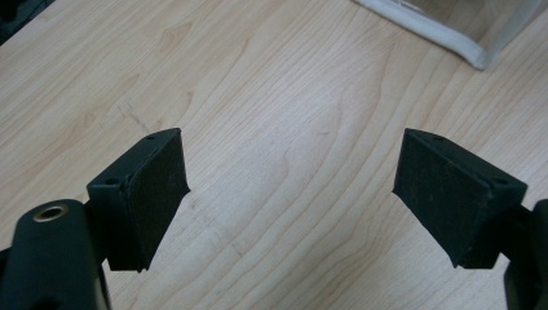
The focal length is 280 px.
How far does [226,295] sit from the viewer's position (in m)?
0.167

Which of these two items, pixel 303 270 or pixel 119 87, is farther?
pixel 119 87

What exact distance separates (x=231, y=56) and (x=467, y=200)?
7.93 inches

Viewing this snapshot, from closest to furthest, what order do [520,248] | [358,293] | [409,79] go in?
1. [520,248]
2. [358,293]
3. [409,79]

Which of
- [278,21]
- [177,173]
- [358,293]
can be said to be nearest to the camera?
[177,173]

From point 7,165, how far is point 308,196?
268 millimetres

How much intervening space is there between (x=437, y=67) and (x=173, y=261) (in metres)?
0.215

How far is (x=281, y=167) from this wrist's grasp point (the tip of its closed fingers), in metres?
0.079

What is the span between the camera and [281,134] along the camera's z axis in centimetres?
19.4

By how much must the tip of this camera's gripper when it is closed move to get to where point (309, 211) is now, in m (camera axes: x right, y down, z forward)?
(0.017, 0.039, 0.064)

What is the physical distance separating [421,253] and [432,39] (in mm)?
139

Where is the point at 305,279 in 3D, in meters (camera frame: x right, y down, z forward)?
(0.018, 0.071, 0.160)

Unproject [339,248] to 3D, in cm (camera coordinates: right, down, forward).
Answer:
(3.7, 5.4, 16.1)

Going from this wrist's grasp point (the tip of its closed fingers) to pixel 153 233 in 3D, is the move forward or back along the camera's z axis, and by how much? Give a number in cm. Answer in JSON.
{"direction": "back", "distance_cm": 2.8}

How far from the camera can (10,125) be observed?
10.39 inches

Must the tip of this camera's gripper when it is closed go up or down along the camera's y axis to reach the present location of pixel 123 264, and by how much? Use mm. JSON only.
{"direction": "down", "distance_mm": 33}

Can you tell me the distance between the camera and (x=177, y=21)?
0.261m

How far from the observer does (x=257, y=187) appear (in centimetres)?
18.5

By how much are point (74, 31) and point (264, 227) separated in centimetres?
29.4

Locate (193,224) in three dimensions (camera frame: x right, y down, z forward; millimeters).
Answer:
(-54, 46, 187)

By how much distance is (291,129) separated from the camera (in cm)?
19.4

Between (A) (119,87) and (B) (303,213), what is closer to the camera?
(B) (303,213)

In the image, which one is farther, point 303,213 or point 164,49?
point 164,49

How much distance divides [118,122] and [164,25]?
0.103 metres

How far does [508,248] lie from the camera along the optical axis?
0.224ft

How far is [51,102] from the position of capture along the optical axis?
0.262m

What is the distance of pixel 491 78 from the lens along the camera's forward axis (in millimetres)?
174
